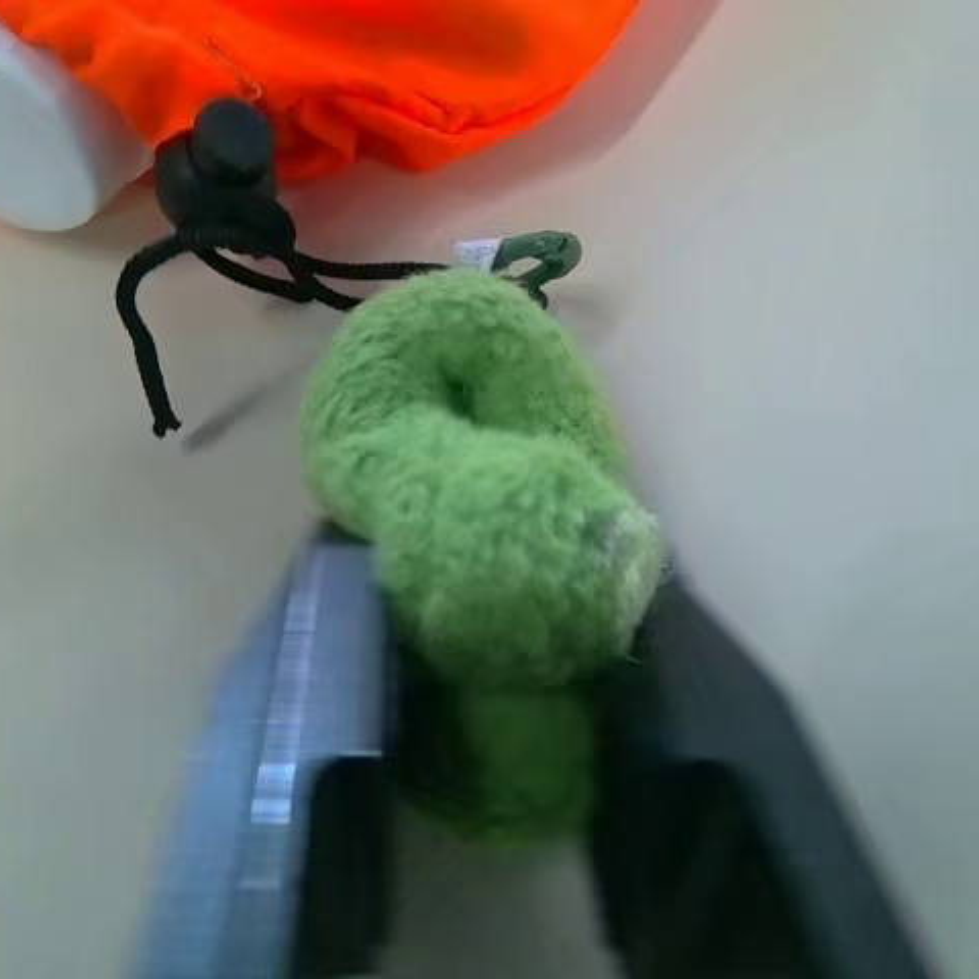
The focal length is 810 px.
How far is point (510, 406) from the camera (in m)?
0.086
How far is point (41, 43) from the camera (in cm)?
11.6
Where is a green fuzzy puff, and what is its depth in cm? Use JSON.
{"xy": [464, 447], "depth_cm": 7.7}
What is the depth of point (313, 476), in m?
0.086
